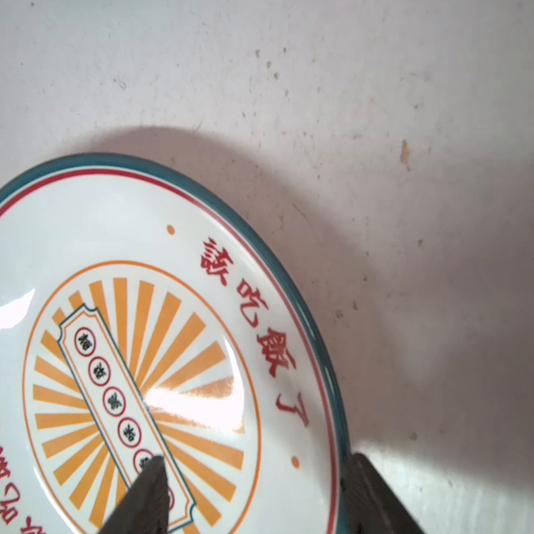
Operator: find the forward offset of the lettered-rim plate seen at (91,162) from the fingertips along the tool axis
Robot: 80 mm.
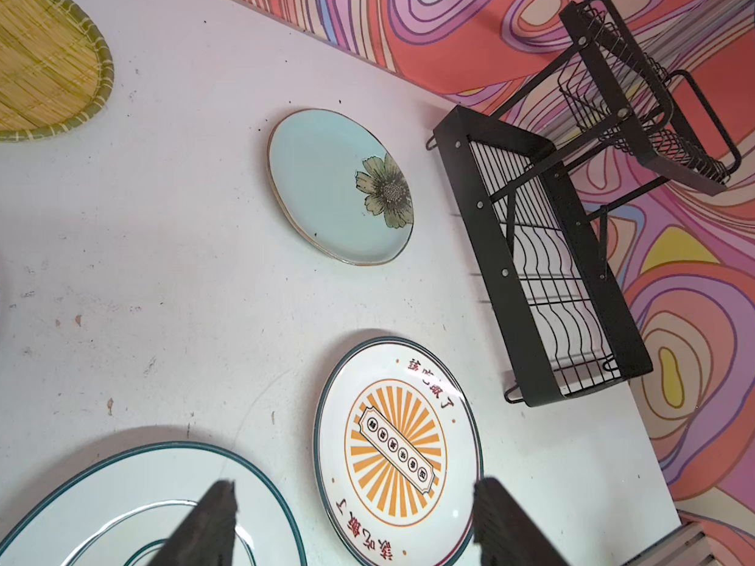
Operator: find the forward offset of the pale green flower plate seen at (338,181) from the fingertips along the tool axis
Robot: 429 mm.
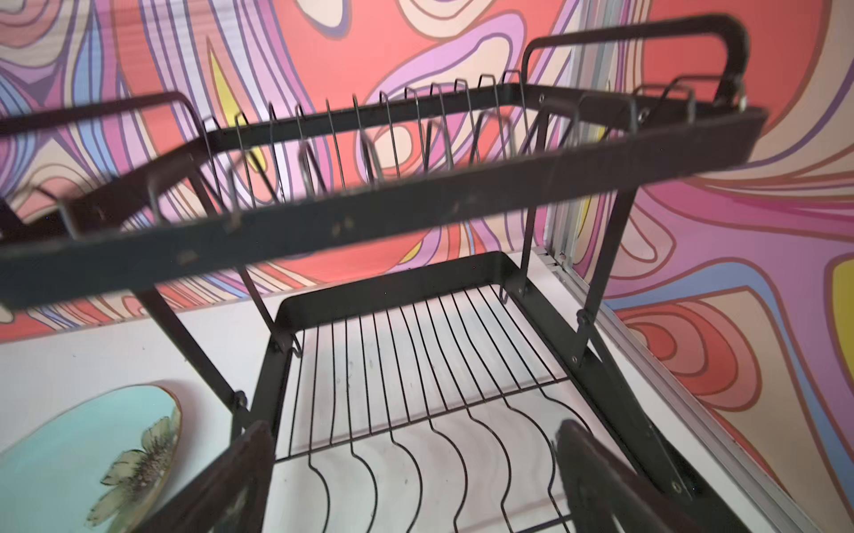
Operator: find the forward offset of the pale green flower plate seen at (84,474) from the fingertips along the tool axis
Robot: 109 mm.
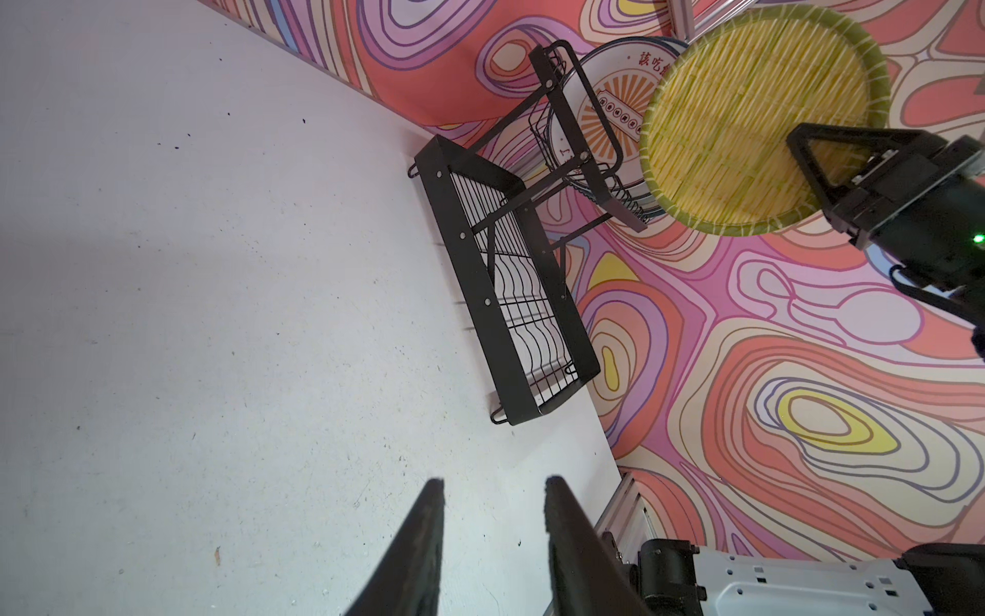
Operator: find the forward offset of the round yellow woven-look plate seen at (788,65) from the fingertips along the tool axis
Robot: 287 mm.
